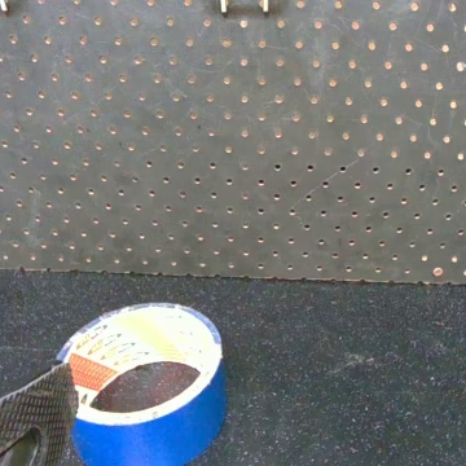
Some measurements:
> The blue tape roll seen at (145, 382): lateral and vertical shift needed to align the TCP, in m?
left 0.089 meters, down 0.146 meters
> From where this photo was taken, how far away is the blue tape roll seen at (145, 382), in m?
0.283 meters
